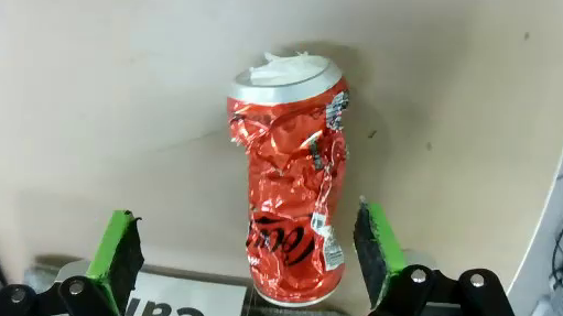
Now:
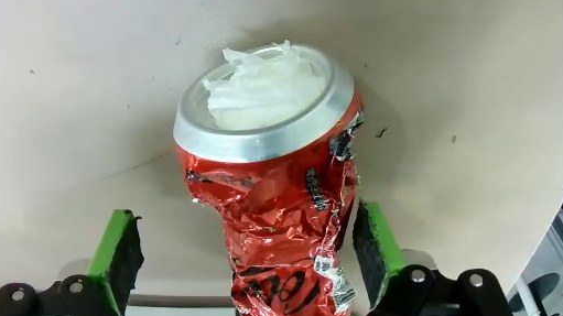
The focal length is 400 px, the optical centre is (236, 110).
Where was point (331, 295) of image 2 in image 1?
[322, 251]
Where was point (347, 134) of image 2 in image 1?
[337, 110]
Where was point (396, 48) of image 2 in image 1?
[382, 68]
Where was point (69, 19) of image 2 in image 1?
[163, 25]
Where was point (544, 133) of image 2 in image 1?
[512, 152]
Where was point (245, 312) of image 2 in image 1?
[254, 262]
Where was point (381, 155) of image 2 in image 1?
[372, 153]
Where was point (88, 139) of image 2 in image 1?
[158, 115]
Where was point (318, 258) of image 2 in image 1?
[314, 214]
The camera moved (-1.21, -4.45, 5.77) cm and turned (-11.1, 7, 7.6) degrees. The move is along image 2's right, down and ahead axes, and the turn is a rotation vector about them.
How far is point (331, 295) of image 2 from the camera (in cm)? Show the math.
Match in image 1: (322, 251)
Lens distortion: too large to triangulate
Depth by eye ~ 14.6 cm
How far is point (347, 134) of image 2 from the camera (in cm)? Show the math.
Match in image 1: (337, 110)
Lens distortion: small
Corrected for the turn = (337, 110) rotated by (11.1, -7, -7.6) degrees = (282, 22)
Shift in y = 22 - 134 = -112 px
Pixels from centre = 22 - 110 = -88 px
Depth = (focal length * move down - pixels from centre * move ahead) / shift = (400 * (-4.45) - (-88) * 5.77) / (-112) = (-1780 - (-507.76)) / (-112) = -1272.24 / (-112) = 11.4 cm
